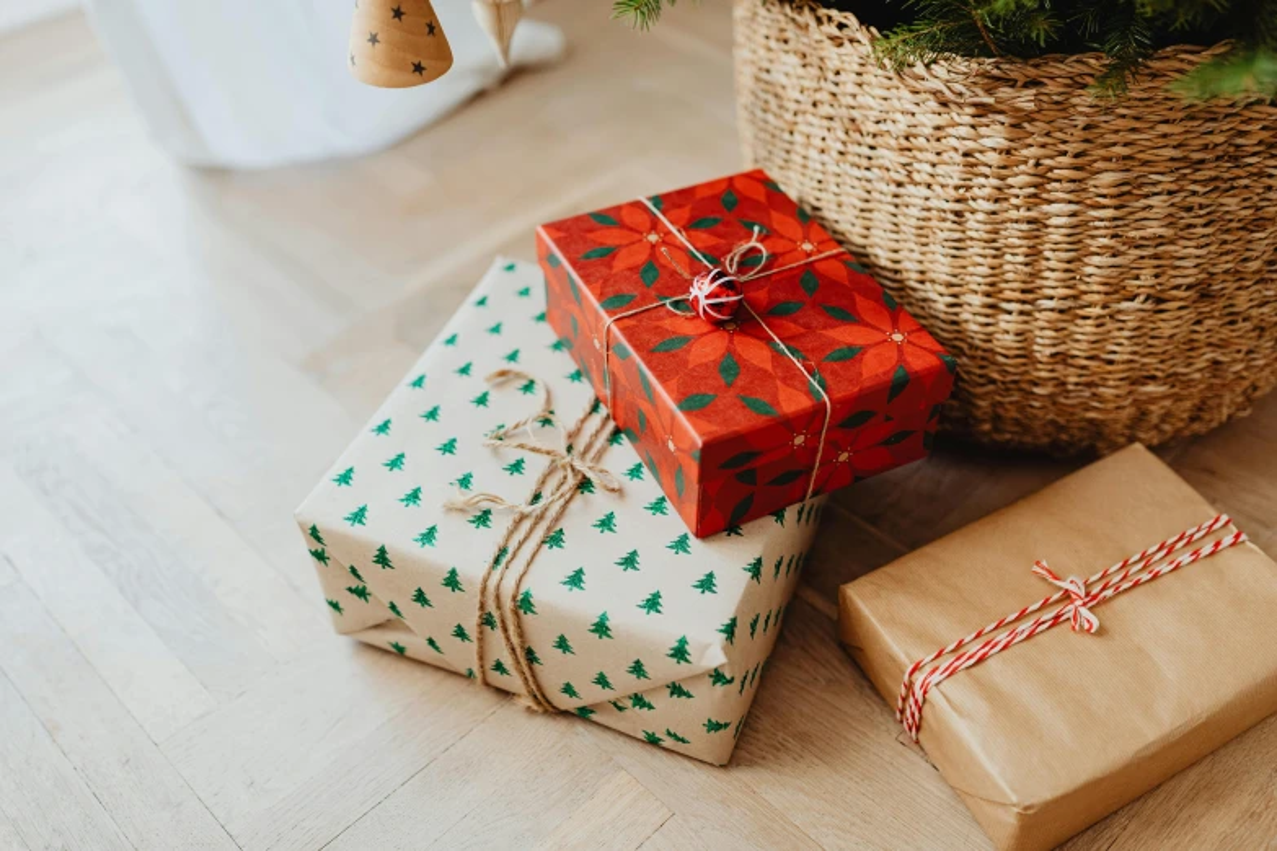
**How much length does the red gift box have? Answer in centimeters.**
Somewhere around 22.0 cm.

**need width of the red gift box
Answer in centimeters.**
I'd say 15.1 cm.

**what is distance of the red gift box to the camera
Answer in centimeters.**
I'd estimate 74.2 cm.

